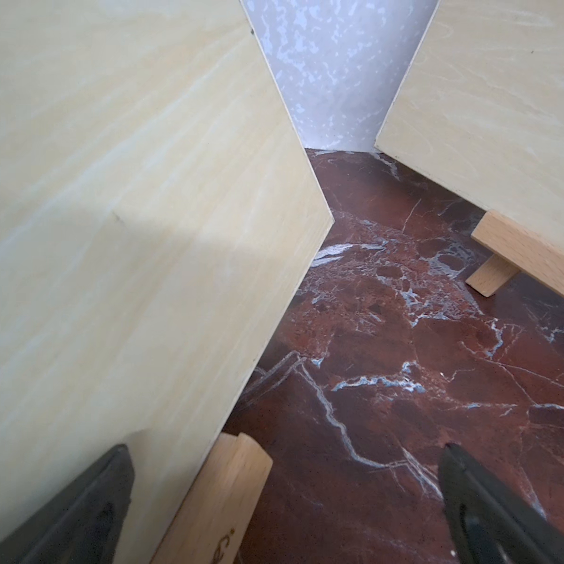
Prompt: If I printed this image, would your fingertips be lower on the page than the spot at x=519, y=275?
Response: Yes.

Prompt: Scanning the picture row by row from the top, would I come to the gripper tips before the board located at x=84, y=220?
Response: No.

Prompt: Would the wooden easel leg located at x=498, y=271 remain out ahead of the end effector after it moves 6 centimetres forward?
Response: Yes.

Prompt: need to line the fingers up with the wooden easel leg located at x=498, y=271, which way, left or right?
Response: The wooden easel leg located at x=498, y=271? right.

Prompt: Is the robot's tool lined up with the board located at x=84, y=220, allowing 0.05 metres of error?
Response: No.

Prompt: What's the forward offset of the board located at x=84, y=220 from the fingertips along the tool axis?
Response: 0.019 metres ahead.

